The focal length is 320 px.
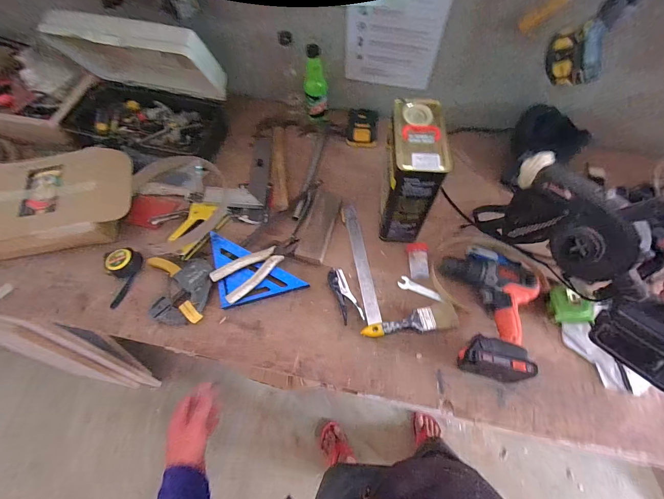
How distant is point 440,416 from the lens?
1281mm

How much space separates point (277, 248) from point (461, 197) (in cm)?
50.9

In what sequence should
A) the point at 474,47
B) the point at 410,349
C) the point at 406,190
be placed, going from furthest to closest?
the point at 474,47
the point at 410,349
the point at 406,190

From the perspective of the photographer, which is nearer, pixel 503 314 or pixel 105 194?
pixel 503 314

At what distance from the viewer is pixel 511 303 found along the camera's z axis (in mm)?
604

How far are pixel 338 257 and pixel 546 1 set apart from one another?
2.061 ft

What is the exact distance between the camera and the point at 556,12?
596mm

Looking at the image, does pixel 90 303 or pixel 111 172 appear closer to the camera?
pixel 90 303

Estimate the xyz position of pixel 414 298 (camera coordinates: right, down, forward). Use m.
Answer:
(0.173, 0.103, 0.660)

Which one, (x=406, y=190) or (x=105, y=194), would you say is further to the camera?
(x=105, y=194)

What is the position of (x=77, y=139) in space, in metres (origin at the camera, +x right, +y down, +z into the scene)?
(-0.647, -0.278, 0.819)

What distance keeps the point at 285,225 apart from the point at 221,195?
166mm

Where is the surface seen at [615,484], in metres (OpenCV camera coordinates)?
(1.059, 0.876, 1.158)

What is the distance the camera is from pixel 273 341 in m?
0.63

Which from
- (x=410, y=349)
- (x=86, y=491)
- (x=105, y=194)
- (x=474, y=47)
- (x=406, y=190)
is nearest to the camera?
(x=406, y=190)

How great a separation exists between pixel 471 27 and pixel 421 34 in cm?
10.3

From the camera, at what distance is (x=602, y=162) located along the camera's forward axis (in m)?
0.76

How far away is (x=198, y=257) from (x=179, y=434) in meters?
0.35

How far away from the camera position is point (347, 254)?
699mm

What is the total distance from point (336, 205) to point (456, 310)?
35.0 centimetres

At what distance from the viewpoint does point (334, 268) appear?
2.206 feet

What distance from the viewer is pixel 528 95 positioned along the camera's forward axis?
699 millimetres

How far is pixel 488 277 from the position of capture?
2.054ft
